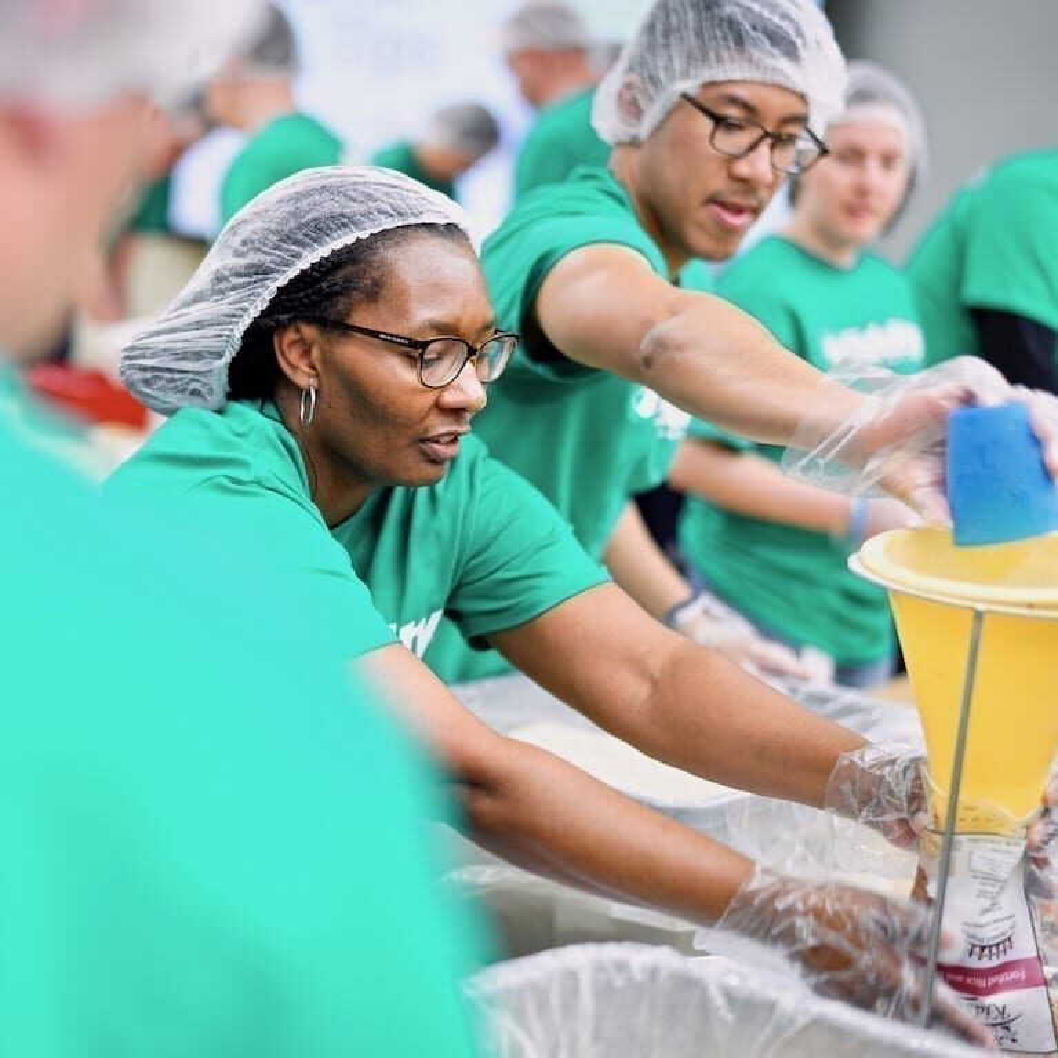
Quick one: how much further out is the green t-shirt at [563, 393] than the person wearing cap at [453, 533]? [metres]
about 0.27 meters
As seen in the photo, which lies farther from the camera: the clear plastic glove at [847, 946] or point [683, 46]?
point [683, 46]
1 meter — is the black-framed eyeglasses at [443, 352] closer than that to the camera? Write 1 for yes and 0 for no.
0
